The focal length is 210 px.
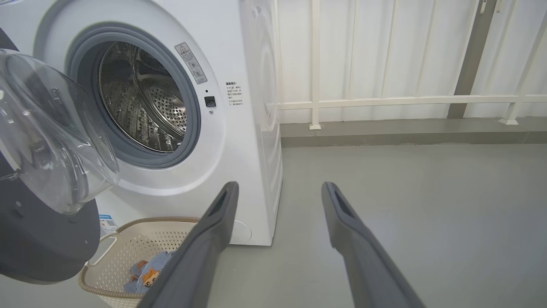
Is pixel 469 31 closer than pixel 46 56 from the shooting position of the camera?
No

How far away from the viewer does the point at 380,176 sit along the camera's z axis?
0.92 m

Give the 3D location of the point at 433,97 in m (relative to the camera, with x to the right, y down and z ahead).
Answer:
(0.872, -0.299, 1.121)

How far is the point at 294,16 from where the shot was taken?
1064mm

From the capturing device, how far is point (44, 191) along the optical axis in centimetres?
29.5

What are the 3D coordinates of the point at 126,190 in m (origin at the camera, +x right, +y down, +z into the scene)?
(-0.405, 0.105, 0.592)

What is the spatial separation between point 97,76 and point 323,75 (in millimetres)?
1014

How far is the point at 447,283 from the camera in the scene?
19.47 inches

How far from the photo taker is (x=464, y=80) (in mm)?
1073

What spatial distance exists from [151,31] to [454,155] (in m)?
1.28

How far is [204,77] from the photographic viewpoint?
16.90 inches

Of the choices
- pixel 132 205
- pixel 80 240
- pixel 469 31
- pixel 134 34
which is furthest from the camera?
pixel 469 31

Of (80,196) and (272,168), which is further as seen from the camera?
(272,168)

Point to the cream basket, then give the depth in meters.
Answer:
(128, 248), 0.604 meters

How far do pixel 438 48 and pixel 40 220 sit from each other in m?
1.51

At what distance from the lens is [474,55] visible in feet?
3.33

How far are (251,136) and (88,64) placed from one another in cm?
41.4

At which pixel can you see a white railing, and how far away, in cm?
[384,102], 117.3 cm

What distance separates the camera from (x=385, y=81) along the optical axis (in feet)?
3.73

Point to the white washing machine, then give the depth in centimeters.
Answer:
(239, 141), 46.9 centimeters
